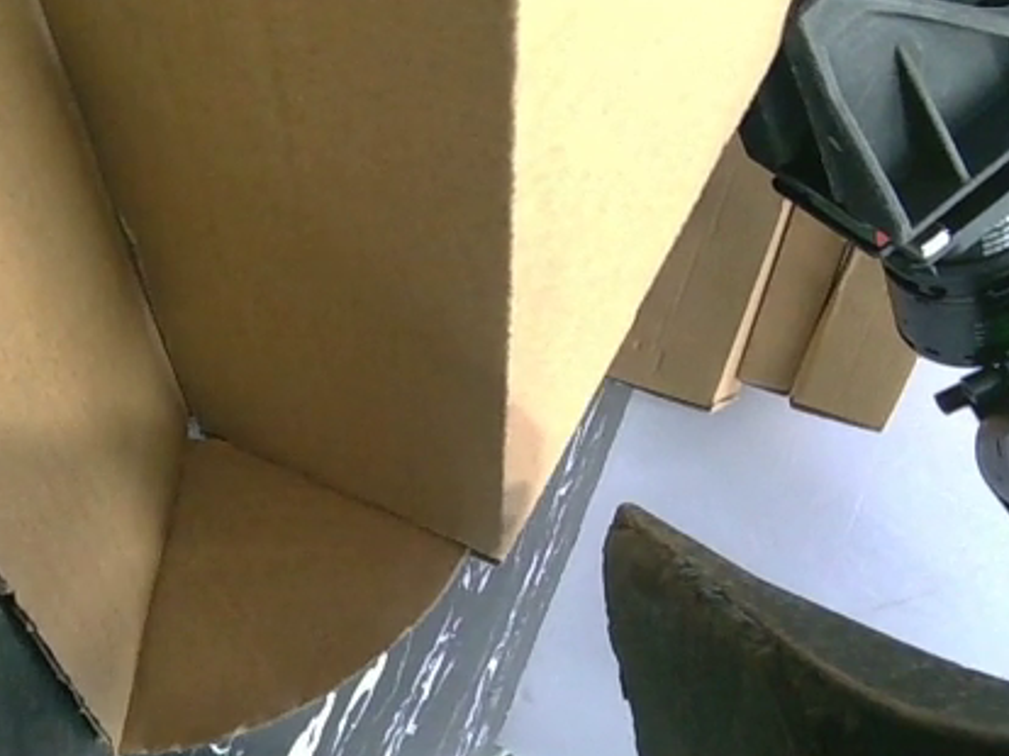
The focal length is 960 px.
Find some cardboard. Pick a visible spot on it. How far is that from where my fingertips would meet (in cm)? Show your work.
Where the fingertips would meet: at (360, 525), depth: about 14.9 cm
Cardboard: at (859, 362), depth: about 51.6 cm
Forward = object depth - fingertip depth = 51.6 - 14.9 = 36.7 cm
Right of the fingertips: about 26.7 cm
Down from the fingertips: about -4.1 cm
Distance = sqrt(forward^2 + right^2 + down^2) = sqrt(36.7^2 + 26.7^2 + (-4.1)^2) = 45.6 cm
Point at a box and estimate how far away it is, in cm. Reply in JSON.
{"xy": [376, 69], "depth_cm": 8.4}
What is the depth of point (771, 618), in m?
0.096
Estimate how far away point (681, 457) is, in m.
0.673
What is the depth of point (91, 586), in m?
0.131
